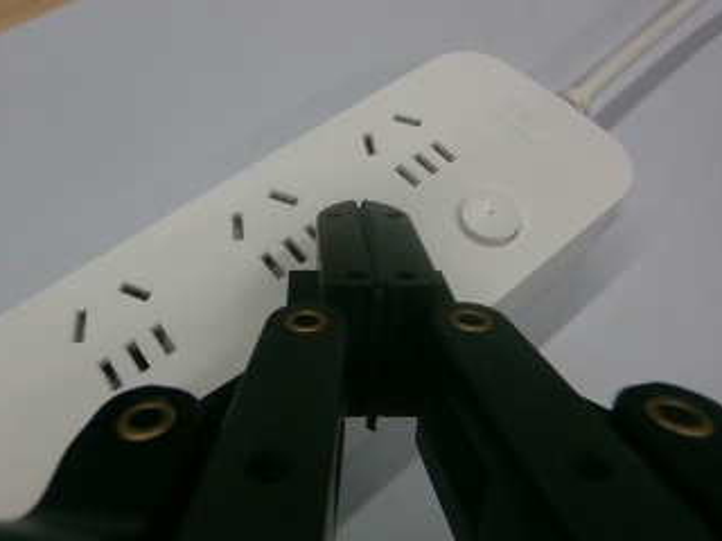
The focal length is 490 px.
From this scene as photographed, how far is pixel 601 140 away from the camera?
13.9 centimetres

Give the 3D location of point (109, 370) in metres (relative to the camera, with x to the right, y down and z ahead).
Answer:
(-0.054, 0.022, 0.101)

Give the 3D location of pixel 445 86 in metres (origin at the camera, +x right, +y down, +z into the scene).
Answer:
(0.025, -0.054, 0.147)

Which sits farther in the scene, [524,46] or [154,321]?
[524,46]

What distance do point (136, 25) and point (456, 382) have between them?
216 mm

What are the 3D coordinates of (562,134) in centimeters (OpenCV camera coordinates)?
(5.6, -3.8, 13.9)

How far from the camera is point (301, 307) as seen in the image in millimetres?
80

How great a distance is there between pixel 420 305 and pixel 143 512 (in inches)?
2.04

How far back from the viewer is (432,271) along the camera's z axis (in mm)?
87

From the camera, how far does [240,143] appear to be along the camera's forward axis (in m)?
0.17

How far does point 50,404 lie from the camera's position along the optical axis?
0.10m

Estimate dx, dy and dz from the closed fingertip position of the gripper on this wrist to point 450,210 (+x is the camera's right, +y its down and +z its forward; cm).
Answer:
(2.5, -1.0, 1.6)

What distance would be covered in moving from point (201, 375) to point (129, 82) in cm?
14.4

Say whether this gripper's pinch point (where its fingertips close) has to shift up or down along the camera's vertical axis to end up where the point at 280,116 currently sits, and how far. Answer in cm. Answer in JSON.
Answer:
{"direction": "up", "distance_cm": 5.3}

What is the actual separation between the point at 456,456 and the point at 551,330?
8.4 centimetres

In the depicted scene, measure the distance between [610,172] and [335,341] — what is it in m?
0.10

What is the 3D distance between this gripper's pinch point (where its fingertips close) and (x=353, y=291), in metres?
0.03

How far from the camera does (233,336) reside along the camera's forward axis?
10.4cm

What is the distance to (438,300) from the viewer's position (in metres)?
0.09

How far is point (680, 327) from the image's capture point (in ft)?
0.48

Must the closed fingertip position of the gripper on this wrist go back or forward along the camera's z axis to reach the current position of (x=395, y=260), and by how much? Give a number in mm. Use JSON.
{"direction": "back", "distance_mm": 18}

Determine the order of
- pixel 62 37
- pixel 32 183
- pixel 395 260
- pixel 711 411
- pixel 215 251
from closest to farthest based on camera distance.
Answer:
pixel 711 411
pixel 395 260
pixel 215 251
pixel 32 183
pixel 62 37

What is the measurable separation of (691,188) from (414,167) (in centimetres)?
10.6

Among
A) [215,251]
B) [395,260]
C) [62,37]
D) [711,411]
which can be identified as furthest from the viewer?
[62,37]

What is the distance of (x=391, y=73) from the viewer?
7.74 inches

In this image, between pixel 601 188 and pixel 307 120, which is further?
pixel 307 120

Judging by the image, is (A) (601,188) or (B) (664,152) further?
(B) (664,152)
